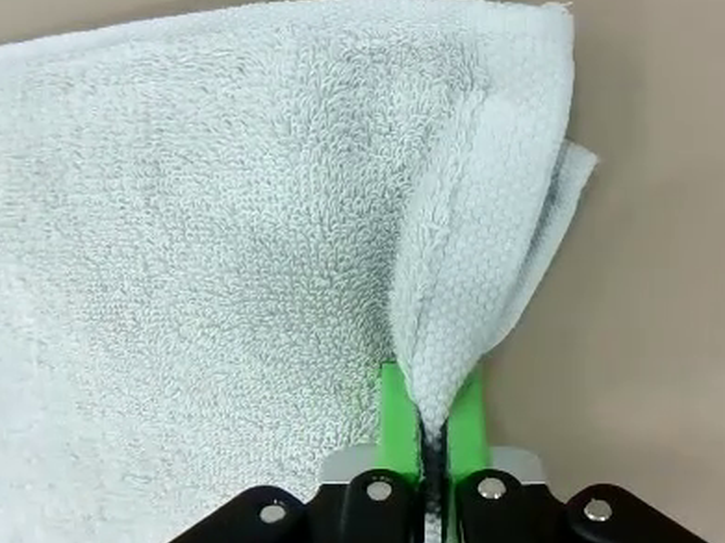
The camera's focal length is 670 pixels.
Pixel <590, 128> or pixel <581, 460>: which one is farther away from the camera?
Answer:
pixel <581, 460>
Pixel <562, 512> or pixel <232, 390>: which one is farther away from the camera?
Answer:
pixel <232, 390>
Pixel <147, 154> or pixel <431, 86>: which one is farther away from the camera?
Answer:
pixel <147, 154>
What's the z-distance of pixel <136, 230> from the camera in inches?
Answer:
approximately 6.1 in
Please compute the straight-line distance between pixel <147, 154> and pixel <232, 390>. Measure in inches.
Answer:
approximately 2.3 in
